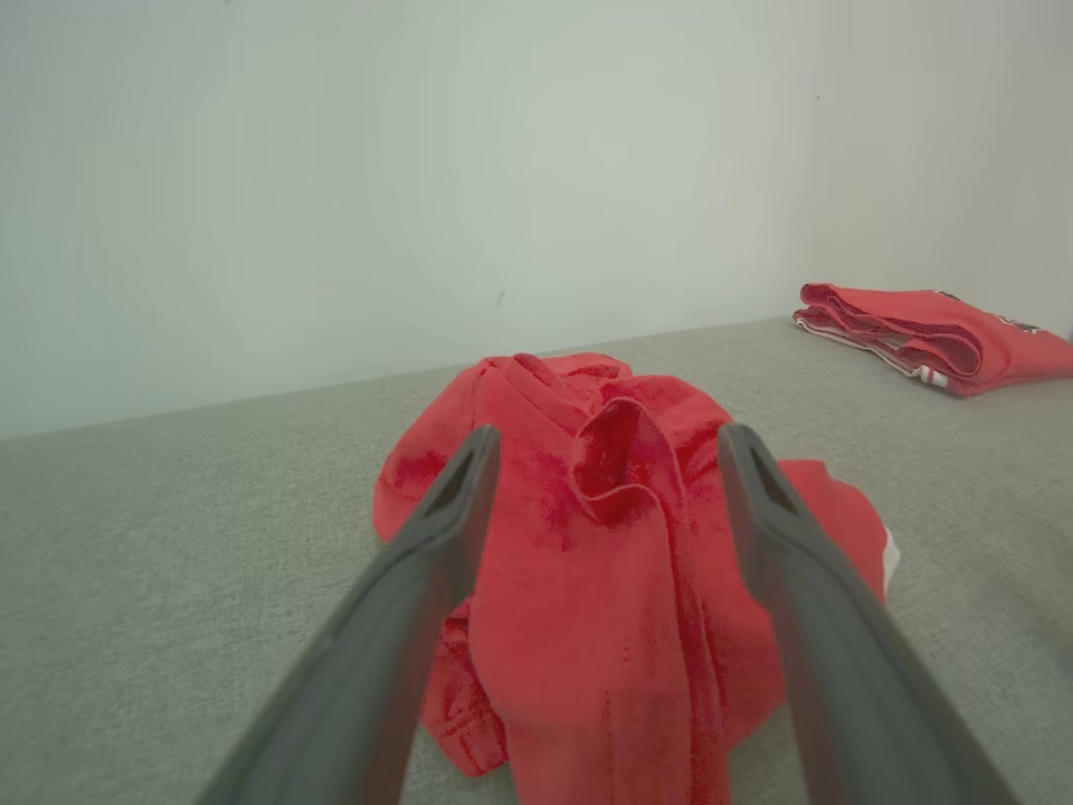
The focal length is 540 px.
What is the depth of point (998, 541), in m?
0.255
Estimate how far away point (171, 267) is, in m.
0.426
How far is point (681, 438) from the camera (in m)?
0.171
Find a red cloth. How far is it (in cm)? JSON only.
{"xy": [962, 348], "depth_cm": 37.3}
